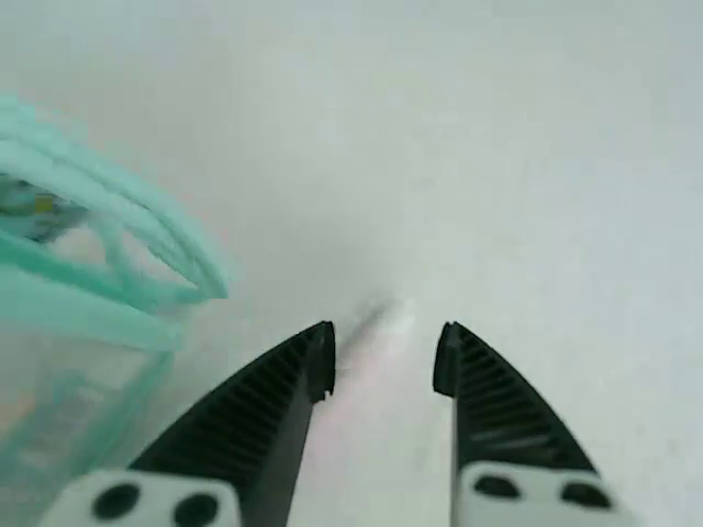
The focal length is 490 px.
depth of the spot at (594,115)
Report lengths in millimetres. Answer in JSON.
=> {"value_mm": 215}
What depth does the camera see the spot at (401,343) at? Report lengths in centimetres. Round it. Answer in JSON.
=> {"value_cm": 19}
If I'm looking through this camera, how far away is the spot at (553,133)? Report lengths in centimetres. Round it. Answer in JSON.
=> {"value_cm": 21}
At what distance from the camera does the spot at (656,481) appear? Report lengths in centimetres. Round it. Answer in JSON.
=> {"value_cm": 18}
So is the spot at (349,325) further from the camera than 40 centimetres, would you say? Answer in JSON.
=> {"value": false}
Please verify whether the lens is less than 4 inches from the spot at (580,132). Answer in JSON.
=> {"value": false}
